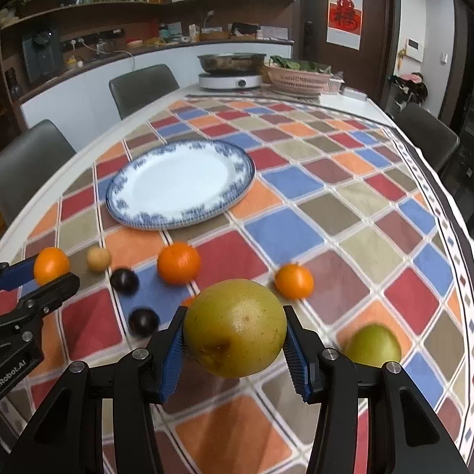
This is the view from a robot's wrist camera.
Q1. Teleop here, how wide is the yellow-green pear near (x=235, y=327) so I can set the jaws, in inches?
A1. Best guess: 1.7in.

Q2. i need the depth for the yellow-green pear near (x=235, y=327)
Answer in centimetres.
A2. Depth: 7.8cm.

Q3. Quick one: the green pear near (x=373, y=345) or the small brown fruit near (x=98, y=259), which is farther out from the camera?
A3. The small brown fruit sits farther back.

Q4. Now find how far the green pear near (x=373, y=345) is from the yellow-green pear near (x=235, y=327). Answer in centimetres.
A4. Straight line: 11.2cm.

